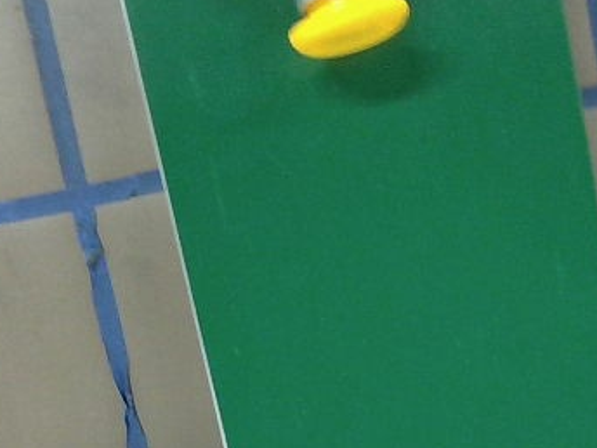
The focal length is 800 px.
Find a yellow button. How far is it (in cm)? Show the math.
Pixel: (347, 23)
Endpoints: (290, 42), (405, 1)
Size in the image = √((405 − 290)² + (42 − 1)²) = 122 px
Physical size ≈ 3.7 cm
Distance from the camera = focal length × physical size / size in the image = 800 × 3.7 / 122 = 24.3 cm
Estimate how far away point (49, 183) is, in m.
0.352
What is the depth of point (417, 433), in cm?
29.4
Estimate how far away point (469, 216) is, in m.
0.285
